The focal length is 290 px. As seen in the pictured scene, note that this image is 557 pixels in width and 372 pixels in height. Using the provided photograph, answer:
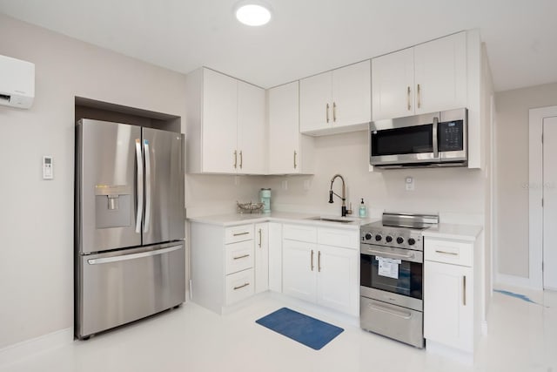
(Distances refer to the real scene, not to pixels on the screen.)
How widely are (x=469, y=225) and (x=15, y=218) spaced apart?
142 inches

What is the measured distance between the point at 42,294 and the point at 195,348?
1.24 metres

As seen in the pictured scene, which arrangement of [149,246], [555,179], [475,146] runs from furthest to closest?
[555,179], [149,246], [475,146]

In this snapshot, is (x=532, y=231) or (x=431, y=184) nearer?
(x=431, y=184)

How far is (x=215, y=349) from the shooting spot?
2289 mm

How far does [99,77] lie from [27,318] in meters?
2.00

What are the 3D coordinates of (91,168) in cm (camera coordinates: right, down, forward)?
(-152, -14, 238)

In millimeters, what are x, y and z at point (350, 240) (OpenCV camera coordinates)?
(649, 495, 2639)

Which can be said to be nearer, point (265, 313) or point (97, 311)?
point (97, 311)

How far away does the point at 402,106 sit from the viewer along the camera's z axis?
2.61 metres

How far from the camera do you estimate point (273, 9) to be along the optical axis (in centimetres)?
201

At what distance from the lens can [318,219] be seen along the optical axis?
3.18 meters

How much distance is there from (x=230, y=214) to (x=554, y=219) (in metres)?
3.83

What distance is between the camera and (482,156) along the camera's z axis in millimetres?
2338

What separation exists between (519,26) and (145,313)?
3.90 meters

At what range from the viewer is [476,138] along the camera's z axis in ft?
7.47

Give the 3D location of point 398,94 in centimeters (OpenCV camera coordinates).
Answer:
(108, -83, 264)

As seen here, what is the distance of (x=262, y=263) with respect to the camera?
3.23 m

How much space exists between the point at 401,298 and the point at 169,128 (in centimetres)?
291

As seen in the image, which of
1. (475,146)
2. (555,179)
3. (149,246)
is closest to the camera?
(475,146)

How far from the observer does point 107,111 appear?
3.03 m

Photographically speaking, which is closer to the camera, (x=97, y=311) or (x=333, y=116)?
(x=97, y=311)

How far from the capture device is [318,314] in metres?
2.88
